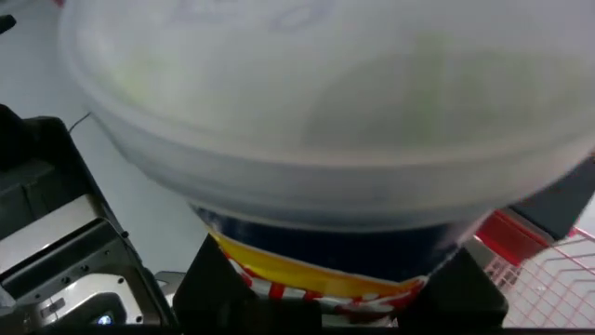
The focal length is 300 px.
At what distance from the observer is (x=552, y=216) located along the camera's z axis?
0.242 m

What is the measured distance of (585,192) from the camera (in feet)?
0.814

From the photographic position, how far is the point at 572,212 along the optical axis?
24.2 cm

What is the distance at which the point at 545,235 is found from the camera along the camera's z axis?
0.238 m

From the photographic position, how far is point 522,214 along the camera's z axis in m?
0.246
